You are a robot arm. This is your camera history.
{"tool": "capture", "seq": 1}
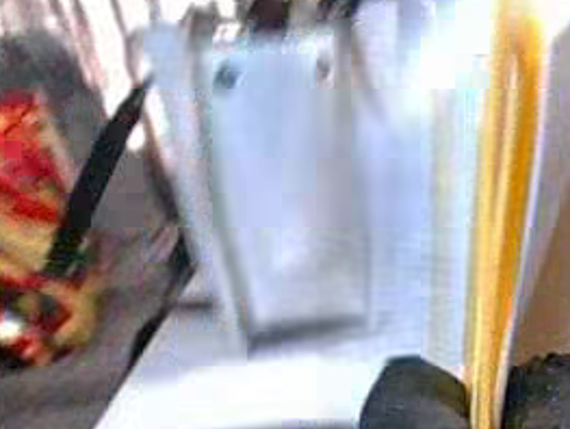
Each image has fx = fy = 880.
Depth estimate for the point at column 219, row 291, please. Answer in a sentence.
The point at column 219, row 291 sits 52.4 cm from the camera.
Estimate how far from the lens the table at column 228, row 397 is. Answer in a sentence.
The distance from the camera to the table at column 228, row 397 is 48.4 cm.
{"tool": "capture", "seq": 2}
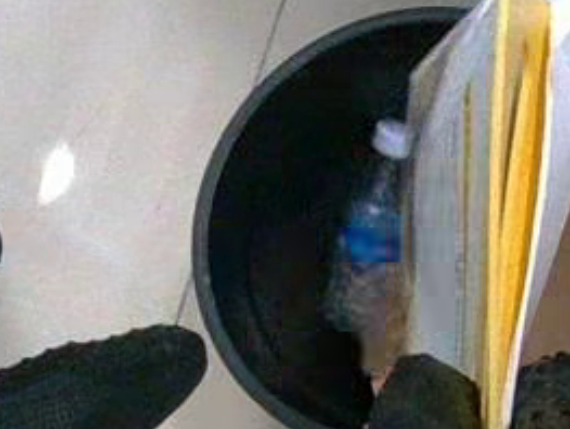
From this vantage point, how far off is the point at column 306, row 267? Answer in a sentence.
The distance between the lens and the point at column 306, row 267 is 61.8 cm.
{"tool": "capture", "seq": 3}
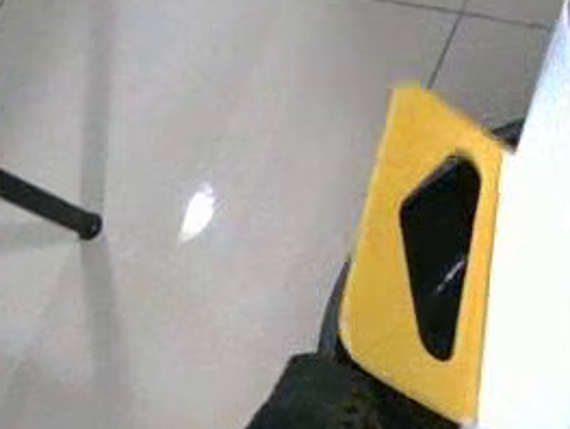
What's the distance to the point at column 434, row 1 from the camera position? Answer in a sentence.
From where the picture was taken, the point at column 434, row 1 is about 82.5 cm away.
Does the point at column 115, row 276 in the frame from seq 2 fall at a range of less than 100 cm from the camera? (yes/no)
Yes
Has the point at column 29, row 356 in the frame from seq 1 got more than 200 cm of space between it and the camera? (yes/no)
No
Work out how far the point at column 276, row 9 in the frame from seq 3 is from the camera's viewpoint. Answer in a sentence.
The distance between the lens and the point at column 276, row 9 in the frame from seq 3 is 90.5 cm.
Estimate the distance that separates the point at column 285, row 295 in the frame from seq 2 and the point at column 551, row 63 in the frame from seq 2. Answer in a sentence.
The point at column 285, row 295 in the frame from seq 2 and the point at column 551, row 63 in the frame from seq 2 sit about 49.9 cm from each other.
